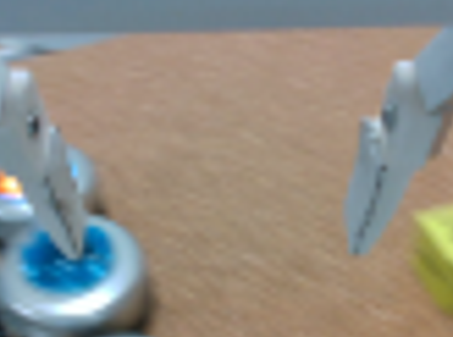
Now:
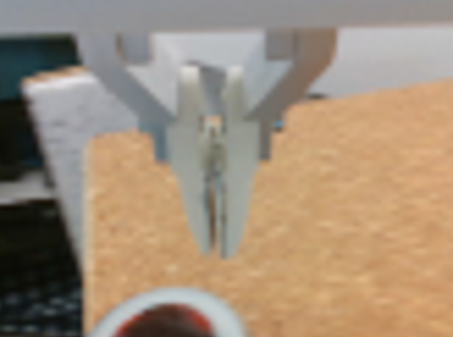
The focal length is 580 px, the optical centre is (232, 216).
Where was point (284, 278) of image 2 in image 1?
[114, 144]
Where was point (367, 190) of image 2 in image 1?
[171, 84]
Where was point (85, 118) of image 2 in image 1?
out of view
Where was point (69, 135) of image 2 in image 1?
out of view
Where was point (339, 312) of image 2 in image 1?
[155, 156]
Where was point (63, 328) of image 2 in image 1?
out of view
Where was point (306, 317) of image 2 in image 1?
[132, 163]
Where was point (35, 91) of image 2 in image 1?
out of view
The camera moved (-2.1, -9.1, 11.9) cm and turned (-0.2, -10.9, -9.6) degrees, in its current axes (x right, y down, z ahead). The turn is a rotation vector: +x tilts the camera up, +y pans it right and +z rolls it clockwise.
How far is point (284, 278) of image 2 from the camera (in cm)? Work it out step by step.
Match in image 1: (114, 144)
Lens distortion: small
Without the rotation = (114, 144) rotated by (0.2, 10.9, 9.6) degrees = (239, 134)
Disparity in y = 134 - 278 = -144 px
Pixels from centre = 134 - 216 = -82 px
Depth = (focal length * move down - pixels from centre * move ahead) / disparity = (580 * (-9.1) - (-82) * 11.9) / (-144) = (-5278 - (-975.8)) / (-144) = -4302.2 / (-144) = 29.9 cm
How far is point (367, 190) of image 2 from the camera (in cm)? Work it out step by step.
Match in image 1: (171, 84)
Lens distortion: small
Without the rotation = (171, 84) rotated by (0.2, 10.9, 9.6) degrees = (304, 83)
Disparity in y = 83 - 190 = -107 px
Pixels from centre = 83 - 216 = -133 px
Depth = (focal length * move down - pixels from centre * move ahead) / disparity = (580 * (-9.1) - (-133) * 11.9) / (-107) = (-5278 - (-1582.7)) / (-107) = -3695.3 / (-107) = 34.5 cm
